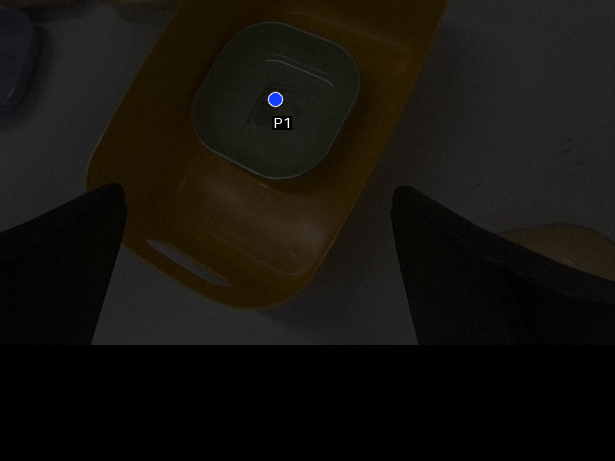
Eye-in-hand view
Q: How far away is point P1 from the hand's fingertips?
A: Roughly 0.326 m.
